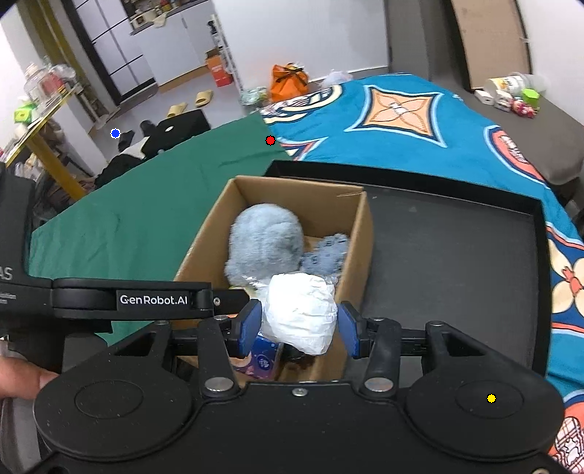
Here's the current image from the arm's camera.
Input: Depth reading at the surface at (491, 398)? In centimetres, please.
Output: 4.2
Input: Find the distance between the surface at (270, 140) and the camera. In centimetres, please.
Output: 50.7
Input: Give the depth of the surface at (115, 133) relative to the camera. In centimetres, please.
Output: 195.5
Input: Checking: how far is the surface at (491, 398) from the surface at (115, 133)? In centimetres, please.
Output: 278.4
